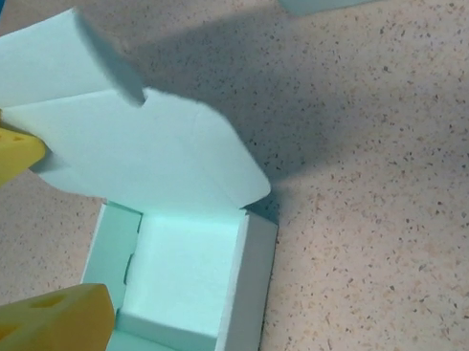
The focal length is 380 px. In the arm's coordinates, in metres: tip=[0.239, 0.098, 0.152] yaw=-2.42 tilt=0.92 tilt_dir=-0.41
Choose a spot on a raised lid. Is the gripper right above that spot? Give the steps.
Raised lid: at (146, 154)
Going straight down, the gripper lands at: (420, 298)
Offset right in the picture ≈ -0.125 m
Offset up in the picture ≈ 0.079 m
Picture right, in the arm's axes = (cos(yaw), sin(yaw)) = (cos(-2.42), sin(-2.42)) = (-0.751, -0.661)
Picture up, in the arm's axes = (-sin(yaw), cos(yaw)) = (0.661, -0.751)
Move = offset right × picture right + offset up × picture up = -0.125 × (-0.751, -0.661) + 0.079 × (0.661, -0.751) = (0.146, 0.023) m
Goal = tip + move = (0.239, 0.098) + (0.146, 0.023) = (0.385, 0.121) m
Length of the move = √(0.146² + 0.023²) = 0.148 m
Lined up (within 0.02 m)? 0.148 ≥ 0.02, so no
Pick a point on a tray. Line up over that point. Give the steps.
Tray: at (189, 283)
Going straight down, the gripper lands at: (420, 298)
Offset right in the picture ≈ -0.171 m
Offset up in the picture ≈ 0.011 m
Picture right, in the arm's axes = (cos(yaw), sin(yaw)) = (cos(-2.42), sin(-2.42)) = (-0.751, -0.661)
Picture up, in the arm's axes = (-sin(yaw), cos(yaw)) = (0.661, -0.751)
Move = offset right × picture right + offset up × picture up = -0.171 × (-0.751, -0.661) + 0.011 × (0.661, -0.751) = (0.136, 0.105) m
Goal = tip + move = (0.239, 0.098) + (0.136, 0.105) = (0.375, 0.203) m
Length of the move = √(0.136² + 0.105²) = 0.172 m
Lined up already (within 0.02 m)? 0.172 ≥ 0.02, so no
